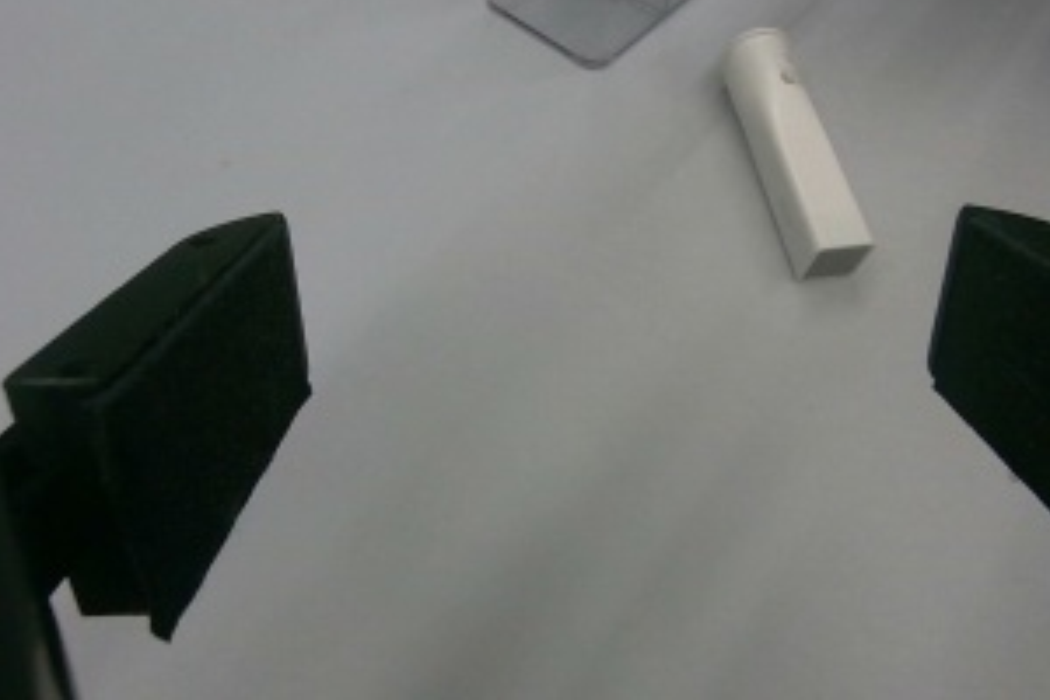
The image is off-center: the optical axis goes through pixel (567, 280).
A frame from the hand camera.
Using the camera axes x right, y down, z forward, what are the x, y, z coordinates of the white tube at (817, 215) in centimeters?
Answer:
(7.5, -2.0, 22.9)
